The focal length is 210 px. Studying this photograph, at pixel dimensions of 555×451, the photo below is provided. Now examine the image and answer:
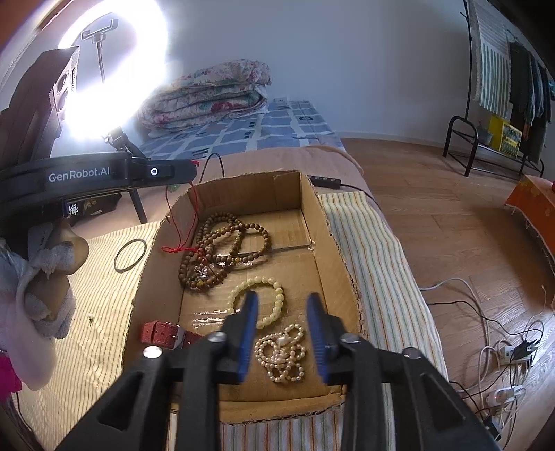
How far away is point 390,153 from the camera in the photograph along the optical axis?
123.4 centimetres

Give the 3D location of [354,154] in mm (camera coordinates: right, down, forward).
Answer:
(483, -553, 1230)

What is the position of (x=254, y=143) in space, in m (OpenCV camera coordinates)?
(-0.076, -0.295, 0.597)

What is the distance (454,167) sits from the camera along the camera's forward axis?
109.5 centimetres

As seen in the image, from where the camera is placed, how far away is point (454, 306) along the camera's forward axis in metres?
0.464

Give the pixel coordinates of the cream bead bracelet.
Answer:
(258, 302)

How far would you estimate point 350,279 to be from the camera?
0.483 feet

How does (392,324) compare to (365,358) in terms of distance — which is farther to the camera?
(392,324)

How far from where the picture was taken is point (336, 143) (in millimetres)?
542

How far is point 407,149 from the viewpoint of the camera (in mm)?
1308

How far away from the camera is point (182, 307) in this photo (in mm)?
211

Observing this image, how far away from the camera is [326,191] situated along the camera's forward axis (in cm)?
34.6

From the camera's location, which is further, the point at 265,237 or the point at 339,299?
the point at 265,237

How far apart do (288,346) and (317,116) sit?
96.0cm

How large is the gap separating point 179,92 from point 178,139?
0.313 metres

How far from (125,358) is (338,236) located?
0.875ft

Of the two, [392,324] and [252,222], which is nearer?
[392,324]

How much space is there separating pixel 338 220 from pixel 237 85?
953mm
